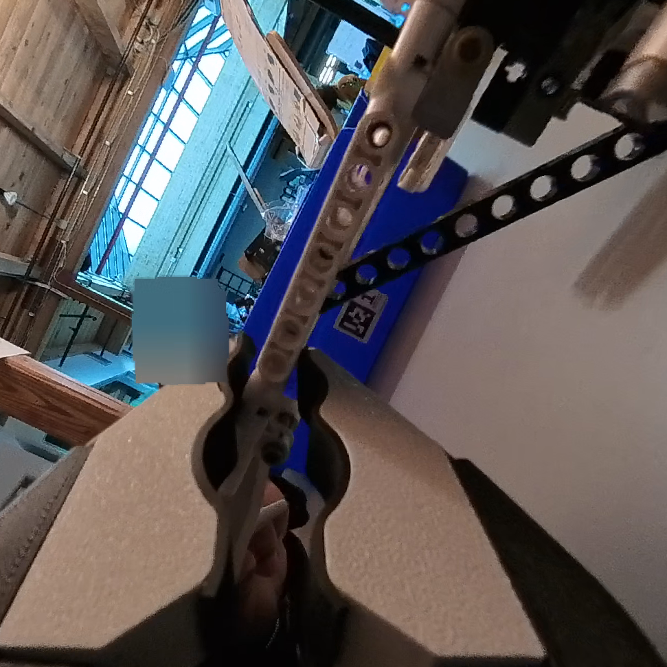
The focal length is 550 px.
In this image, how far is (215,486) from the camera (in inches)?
3.99

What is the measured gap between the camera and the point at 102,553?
0.228ft

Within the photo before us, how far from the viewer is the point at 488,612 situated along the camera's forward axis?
67mm

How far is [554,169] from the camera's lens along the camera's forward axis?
12.0cm

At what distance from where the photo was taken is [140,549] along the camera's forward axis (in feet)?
0.231

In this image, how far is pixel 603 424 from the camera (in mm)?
166

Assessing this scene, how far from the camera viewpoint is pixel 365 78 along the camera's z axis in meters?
5.002
